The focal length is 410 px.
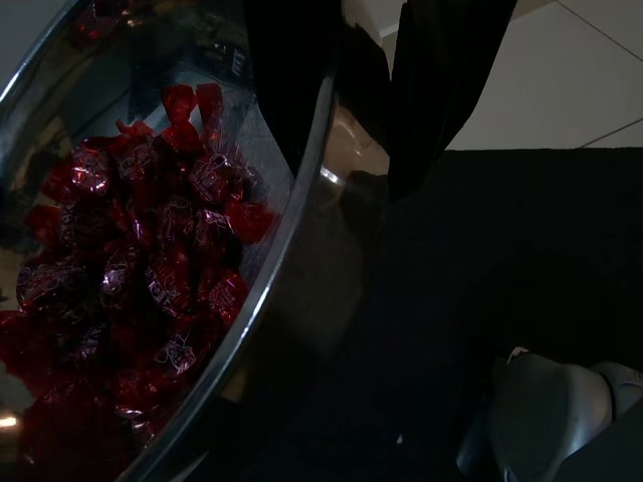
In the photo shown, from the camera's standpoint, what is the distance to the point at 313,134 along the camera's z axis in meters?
0.072

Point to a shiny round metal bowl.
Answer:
(290, 252)
